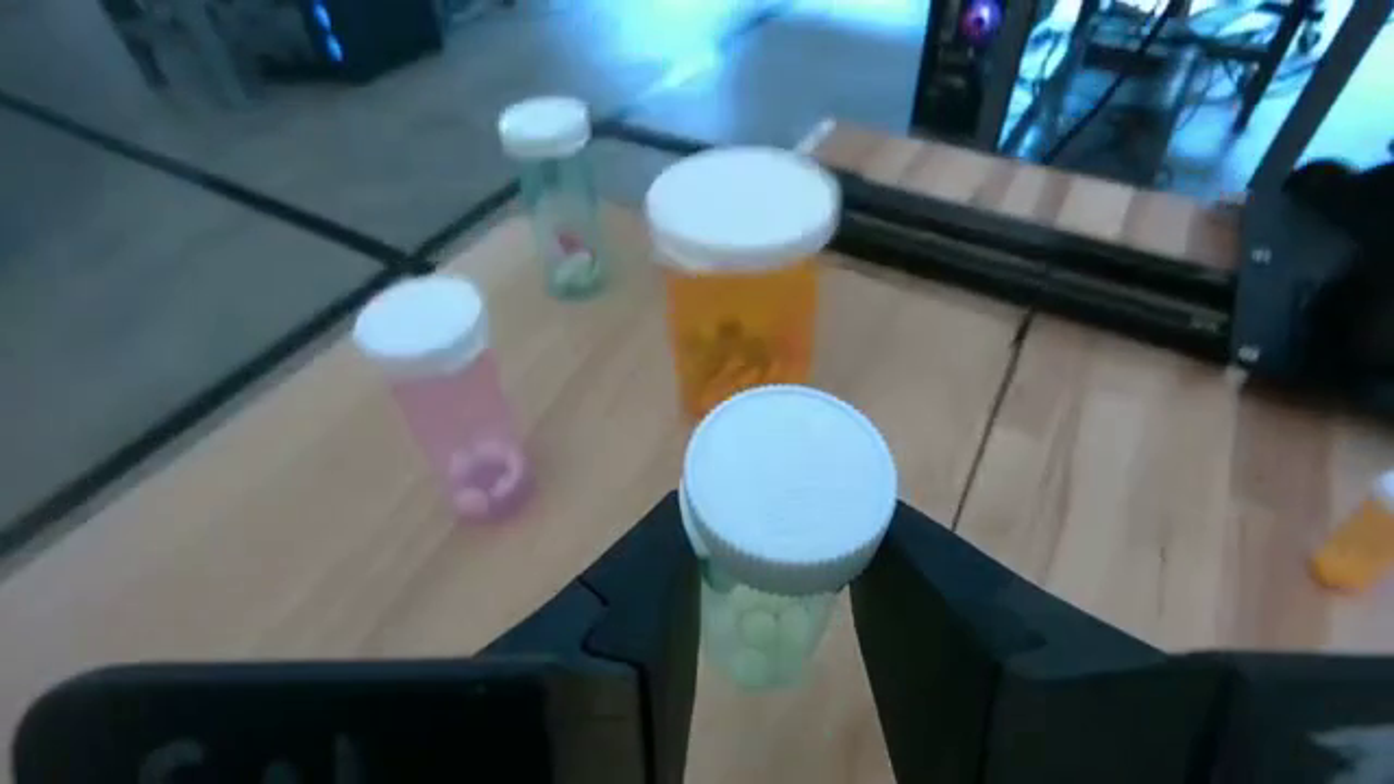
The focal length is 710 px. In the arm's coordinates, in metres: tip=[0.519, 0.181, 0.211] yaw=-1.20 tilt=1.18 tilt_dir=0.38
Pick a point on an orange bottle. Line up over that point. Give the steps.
Orange bottle: at (741, 284)
Where the gripper would land: (769, 521)
Error right in the picture: about -0.001 m
Error up in the picture: about 0.073 m
Picture right, in the arm's axes = (cos(yaw), sin(yaw)) = (cos(-1.20), sin(-1.20)) = (0.362, -0.932)
Picture up, in the arm's axes = (-sin(yaw), cos(yaw)) = (0.932, 0.362)
Move = error right * picture right + error up * picture up = -0.001 * (0.362, -0.932) + 0.073 * (0.932, 0.362) = (0.068, 0.027) m
Goal = tip + move = (0.519, 0.181) + (0.068, 0.027) = (0.587, 0.208) m
Distance to move = sqrt(0.068^2 + 0.027^2) = 0.073 m
Lined up already (within 0.02 m)? 0.073 >= 0.02, so no
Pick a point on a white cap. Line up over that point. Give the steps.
White cap: at (789, 488)
Where the gripper would land: (769, 521)
Error right in the picture: about 0.001 m
Error up in the picture: about -0.011 m (measured in the arm's xy plane; from this camera angle, the point appears above the landing spot)
Picture right, in the arm's axes = (cos(yaw), sin(yaw)) = (cos(-1.20), sin(-1.20)) = (0.362, -0.932)
Picture up, in the arm's axes = (-sin(yaw), cos(yaw)) = (0.932, 0.362)
Move = error right * picture right + error up * picture up = 0.001 * (0.362, -0.932) + (-0.011) * (0.932, 0.362) = (-0.010, -0.005) m
Goal = tip + move = (0.519, 0.181) + (-0.010, -0.005) = (0.509, 0.176) m
Distance to move = sqrt((-0.010)^2 + (-0.005)^2) = 0.011 m
Lined up already (within 0.02 m)? 0.011 < 0.02, so yes
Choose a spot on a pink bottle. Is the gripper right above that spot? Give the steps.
Pink bottle: at (454, 410)
Where the gripper would land: (769, 521)
Error right in the picture: about -0.066 m
Error up in the picture: about 0.046 m
Picture right, in the arm's axes = (cos(yaw), sin(yaw)) = (cos(-1.20), sin(-1.20)) = (0.362, -0.932)
Picture up, in the arm's axes = (-sin(yaw), cos(yaw)) = (0.932, 0.362)
Move = error right * picture right + error up * picture up = -0.066 * (0.362, -0.932) + 0.046 * (0.932, 0.362) = (0.019, 0.078) m
Goal = tip + move = (0.519, 0.181) + (0.019, 0.078) = (0.538, 0.259) m
Distance to move = sqrt(0.019^2 + 0.078^2) = 0.080 m
Lined up (within 0.02 m)? 0.080 >= 0.02, so no
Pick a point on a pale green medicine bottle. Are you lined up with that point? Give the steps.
Pale green medicine bottle: at (767, 621)
Where the gripper would land: (769, 521)
Error right in the picture: about -0.001 m
Error up in the picture: about -0.017 m
Picture right, in the arm's axes = (cos(yaw), sin(yaw)) = (cos(-1.20), sin(-1.20)) = (0.362, -0.932)
Picture up, in the arm's axes = (-sin(yaw), cos(yaw)) = (0.932, 0.362)
Move = error right * picture right + error up * picture up = -0.001 * (0.362, -0.932) + (-0.017) * (0.932, 0.362) = (-0.016, -0.005) m
Goal = tip + move = (0.519, 0.181) + (-0.016, -0.005) = (0.503, 0.176) m
Distance to move = sqrt((-0.016)^2 + (-0.005)^2) = 0.017 m
Lined up (within 0.02 m)? 0.017 < 0.02, so yes
